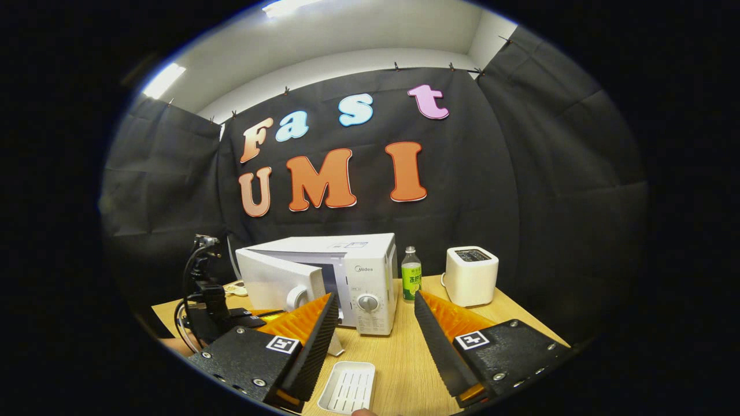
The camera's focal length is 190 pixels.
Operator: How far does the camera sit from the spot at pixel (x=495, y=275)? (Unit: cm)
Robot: 36.2cm
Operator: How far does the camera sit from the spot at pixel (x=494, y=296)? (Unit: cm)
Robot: 41.2cm
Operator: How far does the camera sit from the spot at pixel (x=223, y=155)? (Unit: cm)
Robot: 87.5cm
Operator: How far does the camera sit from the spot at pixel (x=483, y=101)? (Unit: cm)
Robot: 67.8cm
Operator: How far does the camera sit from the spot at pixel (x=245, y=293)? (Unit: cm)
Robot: 55.2cm
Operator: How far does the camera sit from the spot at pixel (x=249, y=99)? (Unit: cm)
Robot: 97.3cm
